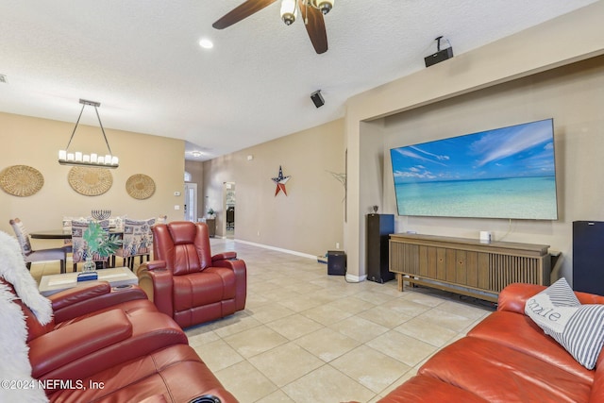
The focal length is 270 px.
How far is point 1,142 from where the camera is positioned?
5219 mm

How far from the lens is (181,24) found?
8.80 ft

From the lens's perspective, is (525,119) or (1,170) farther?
(1,170)

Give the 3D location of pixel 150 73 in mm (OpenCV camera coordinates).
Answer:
(-2049, -1736, 3703)

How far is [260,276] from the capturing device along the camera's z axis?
187 inches

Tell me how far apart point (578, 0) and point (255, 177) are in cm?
687

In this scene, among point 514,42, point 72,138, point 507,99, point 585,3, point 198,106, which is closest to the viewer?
point 585,3

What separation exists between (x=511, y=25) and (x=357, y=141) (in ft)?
7.32

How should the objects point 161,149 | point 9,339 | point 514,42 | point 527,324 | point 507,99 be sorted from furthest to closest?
point 161,149 > point 507,99 > point 514,42 > point 527,324 > point 9,339

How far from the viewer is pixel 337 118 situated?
561cm

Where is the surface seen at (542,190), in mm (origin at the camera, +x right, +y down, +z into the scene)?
(2593, -122, 2955)

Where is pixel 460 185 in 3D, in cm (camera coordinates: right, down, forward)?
(209, -21, 362)

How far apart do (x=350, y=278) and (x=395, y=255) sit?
906mm

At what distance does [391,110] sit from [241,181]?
5675mm

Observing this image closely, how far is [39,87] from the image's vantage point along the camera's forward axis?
412 centimetres

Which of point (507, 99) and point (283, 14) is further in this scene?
point (507, 99)

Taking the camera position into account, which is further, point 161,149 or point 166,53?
point 161,149

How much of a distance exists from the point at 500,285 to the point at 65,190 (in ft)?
25.7

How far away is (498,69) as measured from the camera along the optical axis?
9.62 feet

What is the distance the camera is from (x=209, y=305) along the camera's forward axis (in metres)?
2.80

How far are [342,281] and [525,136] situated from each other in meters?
3.04

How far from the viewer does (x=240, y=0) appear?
7.84 feet

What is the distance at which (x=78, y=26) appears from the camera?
2734mm
